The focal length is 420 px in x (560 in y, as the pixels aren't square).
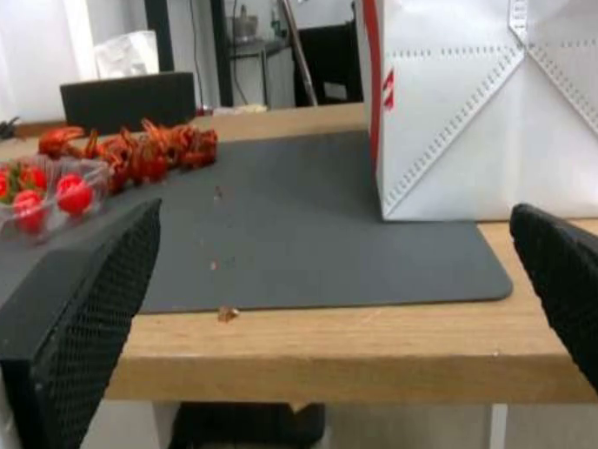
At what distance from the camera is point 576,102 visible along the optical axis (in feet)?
0.901

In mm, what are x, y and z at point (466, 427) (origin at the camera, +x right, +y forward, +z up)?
(509, 1287, -461)

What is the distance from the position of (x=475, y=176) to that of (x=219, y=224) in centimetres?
20.2

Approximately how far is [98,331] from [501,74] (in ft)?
0.919

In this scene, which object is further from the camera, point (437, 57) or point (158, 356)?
point (437, 57)

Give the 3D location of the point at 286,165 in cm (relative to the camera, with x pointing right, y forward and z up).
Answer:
(-1.4, 48.6, 5.1)

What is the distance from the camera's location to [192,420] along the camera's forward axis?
130.2cm

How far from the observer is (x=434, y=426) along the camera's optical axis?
1.299m

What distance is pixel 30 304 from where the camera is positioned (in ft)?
0.260

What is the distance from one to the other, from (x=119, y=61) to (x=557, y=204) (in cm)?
77.5

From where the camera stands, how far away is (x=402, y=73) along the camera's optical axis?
0.957 ft

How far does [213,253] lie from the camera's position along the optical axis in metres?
0.307

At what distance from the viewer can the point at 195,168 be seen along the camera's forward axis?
0.515 meters

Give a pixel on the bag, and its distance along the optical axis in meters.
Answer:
(533, 54), 0.274 meters

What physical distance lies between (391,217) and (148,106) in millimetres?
604

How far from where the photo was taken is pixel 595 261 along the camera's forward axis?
91mm

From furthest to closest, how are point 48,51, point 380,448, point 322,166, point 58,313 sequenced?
point 380,448
point 48,51
point 322,166
point 58,313

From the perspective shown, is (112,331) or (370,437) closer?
(112,331)
